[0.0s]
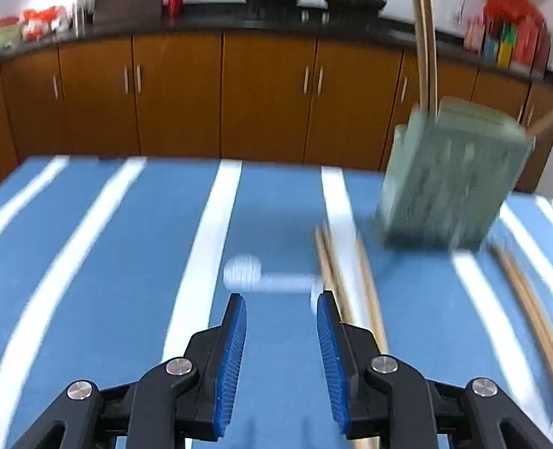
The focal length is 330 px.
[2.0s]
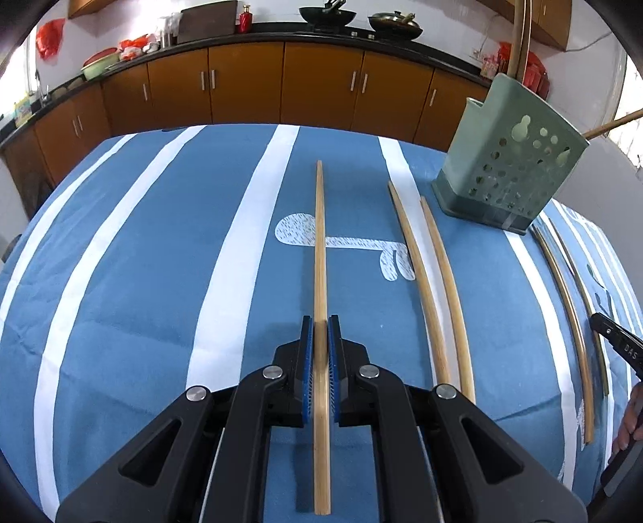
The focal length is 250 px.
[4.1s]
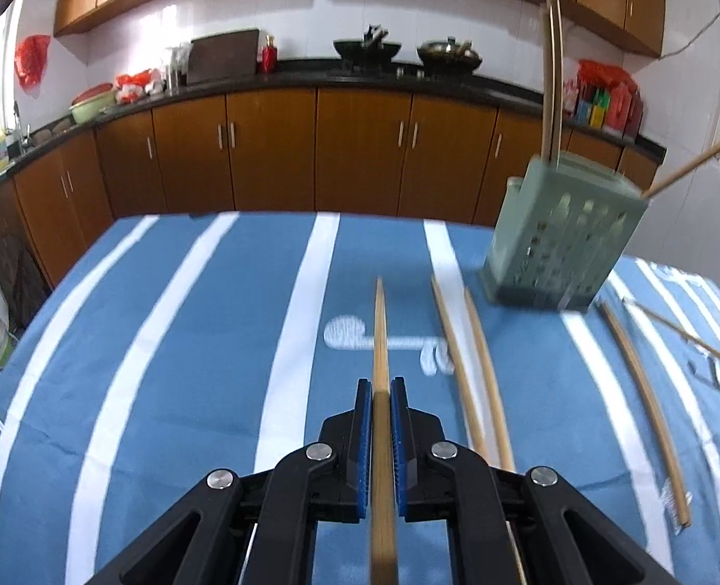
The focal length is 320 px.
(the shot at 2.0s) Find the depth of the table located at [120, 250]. In camera coordinates, the table located at [120, 250] has a depth of 5.6 inches.
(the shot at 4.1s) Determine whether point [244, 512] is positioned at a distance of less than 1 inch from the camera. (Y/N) N.
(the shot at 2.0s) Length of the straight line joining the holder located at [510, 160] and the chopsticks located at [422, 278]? The vector from the holder located at [510, 160] to the chopsticks located at [422, 278] has a length of 5.3 inches.
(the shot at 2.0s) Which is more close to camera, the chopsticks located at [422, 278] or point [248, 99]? Looking at the chopsticks located at [422, 278] and point [248, 99], what sits nearer the lens is the chopsticks located at [422, 278].
